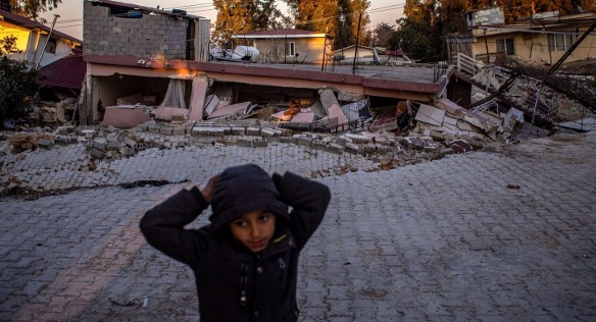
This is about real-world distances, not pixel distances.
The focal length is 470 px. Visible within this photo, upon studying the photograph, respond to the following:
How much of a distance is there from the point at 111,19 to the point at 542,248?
50.9ft

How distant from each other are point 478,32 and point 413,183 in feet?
83.9

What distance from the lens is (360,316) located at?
3.54 metres

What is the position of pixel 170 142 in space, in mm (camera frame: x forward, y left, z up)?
(11582, 3149, 468)

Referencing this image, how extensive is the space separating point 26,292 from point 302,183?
3.13 metres

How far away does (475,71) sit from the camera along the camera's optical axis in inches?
740

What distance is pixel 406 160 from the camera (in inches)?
386

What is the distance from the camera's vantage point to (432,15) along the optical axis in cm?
3352

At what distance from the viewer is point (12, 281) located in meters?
4.14

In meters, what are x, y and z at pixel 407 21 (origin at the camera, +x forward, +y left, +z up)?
(34.20, -7.99, 10.15)

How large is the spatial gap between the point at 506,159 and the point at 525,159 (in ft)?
1.03

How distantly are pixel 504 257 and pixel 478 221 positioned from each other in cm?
109

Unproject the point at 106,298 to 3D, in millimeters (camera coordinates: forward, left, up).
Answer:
(3877, 1589, -1140)

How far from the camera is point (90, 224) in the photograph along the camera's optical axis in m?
5.78

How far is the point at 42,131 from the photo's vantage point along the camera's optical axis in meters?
13.9

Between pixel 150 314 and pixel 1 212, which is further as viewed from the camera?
pixel 1 212

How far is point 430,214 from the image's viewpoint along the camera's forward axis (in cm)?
596

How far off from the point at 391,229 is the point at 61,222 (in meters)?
4.08

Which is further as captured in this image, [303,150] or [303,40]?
[303,40]

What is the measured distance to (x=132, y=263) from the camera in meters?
4.58

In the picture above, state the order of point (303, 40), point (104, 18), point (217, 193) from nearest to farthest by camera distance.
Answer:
point (217, 193) → point (104, 18) → point (303, 40)

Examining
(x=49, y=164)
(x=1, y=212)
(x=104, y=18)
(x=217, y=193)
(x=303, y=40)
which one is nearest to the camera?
(x=217, y=193)

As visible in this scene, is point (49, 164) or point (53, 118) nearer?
point (49, 164)
